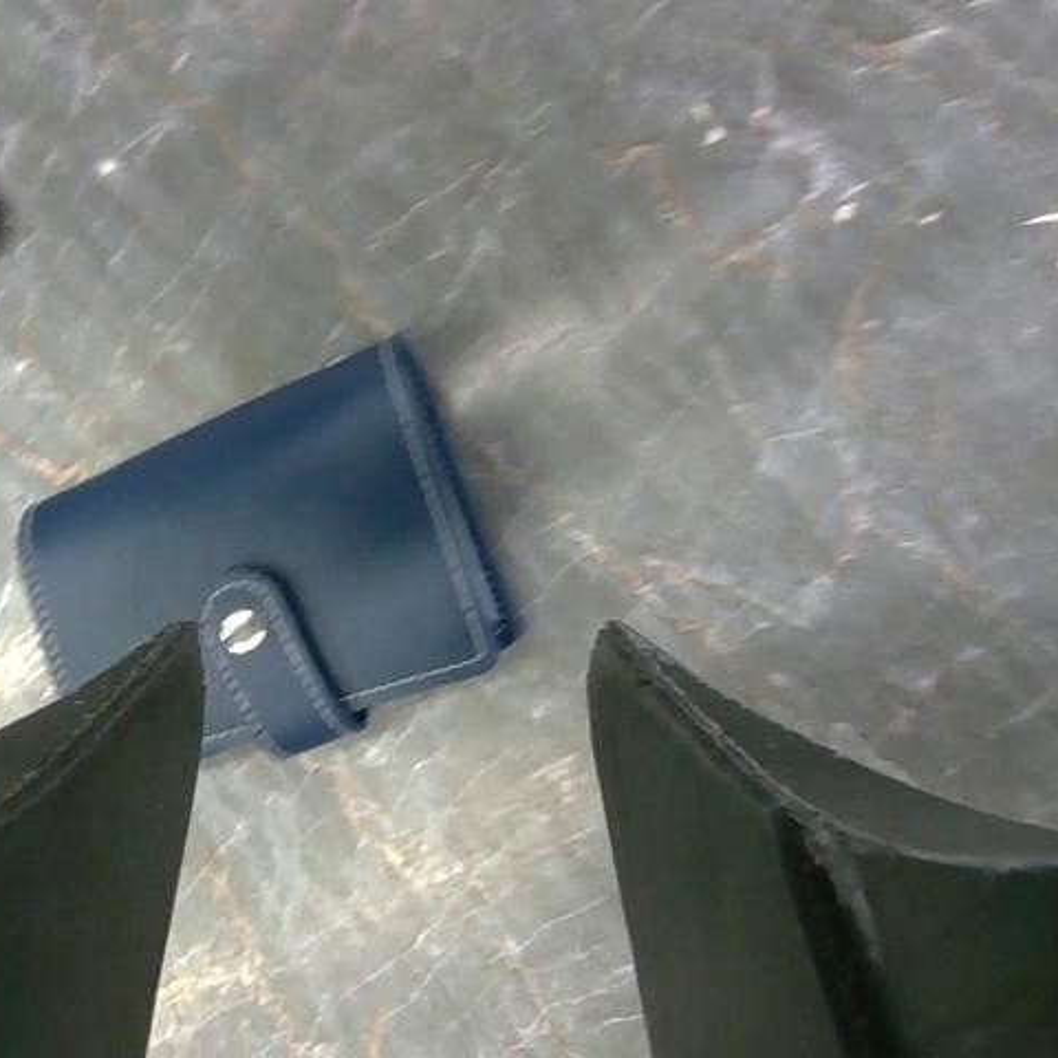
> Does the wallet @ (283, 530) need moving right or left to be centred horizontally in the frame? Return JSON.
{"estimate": "right"}
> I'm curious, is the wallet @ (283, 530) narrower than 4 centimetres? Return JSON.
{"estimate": false}
